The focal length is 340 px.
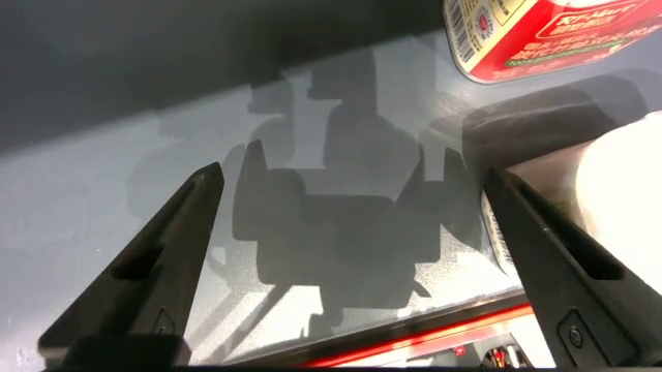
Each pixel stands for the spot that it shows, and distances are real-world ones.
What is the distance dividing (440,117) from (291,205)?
89 millimetres

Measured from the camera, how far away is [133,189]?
0.179 meters

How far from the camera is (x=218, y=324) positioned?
0.169 m

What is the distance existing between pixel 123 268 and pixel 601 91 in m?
0.216

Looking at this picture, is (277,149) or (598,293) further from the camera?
(277,149)

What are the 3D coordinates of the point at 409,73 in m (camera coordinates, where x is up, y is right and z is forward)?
(0.062, 0.040, 0.178)

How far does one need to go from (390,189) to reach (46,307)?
0.618 feet

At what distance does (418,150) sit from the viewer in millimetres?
173

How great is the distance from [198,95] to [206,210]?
0.092 meters

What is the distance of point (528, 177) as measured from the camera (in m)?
0.129

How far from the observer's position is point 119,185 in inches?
7.07

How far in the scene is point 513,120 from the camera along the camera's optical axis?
0.171 m

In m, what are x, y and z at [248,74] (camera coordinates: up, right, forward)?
(0.063, -0.045, 0.182)

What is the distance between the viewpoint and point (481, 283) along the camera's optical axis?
0.541 feet

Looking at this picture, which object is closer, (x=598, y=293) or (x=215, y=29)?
(x=598, y=293)

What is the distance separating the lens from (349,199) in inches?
6.80

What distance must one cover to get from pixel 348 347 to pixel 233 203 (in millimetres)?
92

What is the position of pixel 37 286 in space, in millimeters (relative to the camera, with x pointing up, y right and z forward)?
(-50, -154, 176)

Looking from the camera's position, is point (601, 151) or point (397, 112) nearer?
point (601, 151)

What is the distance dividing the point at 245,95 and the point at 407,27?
9.3 cm

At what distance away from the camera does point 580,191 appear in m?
0.096
